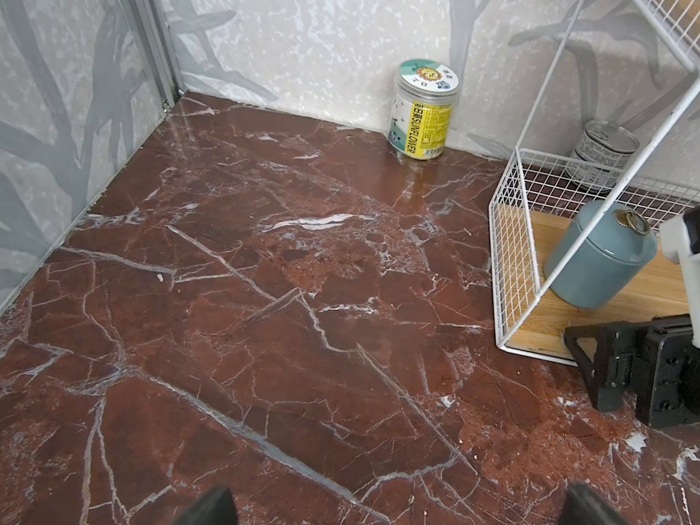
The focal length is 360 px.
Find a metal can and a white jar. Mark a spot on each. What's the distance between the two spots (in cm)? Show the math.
Metal can: pixel (606, 146), depth: about 47.8 cm
White jar: pixel (425, 81), depth: about 44.0 cm
Offset in the image plane: about 24.8 cm
Depth offset = 47.8 - 44.0 = 3.8 cm
Distance = sqrt(offset in the image plane^2 + depth offset^2) = sqrt(24.8^2 + 3.8^2) = 25.1 cm
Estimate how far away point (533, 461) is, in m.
0.299
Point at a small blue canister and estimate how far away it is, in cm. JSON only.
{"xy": [617, 250], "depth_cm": 31.1}
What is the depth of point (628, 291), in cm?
40.8
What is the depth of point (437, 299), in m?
0.375
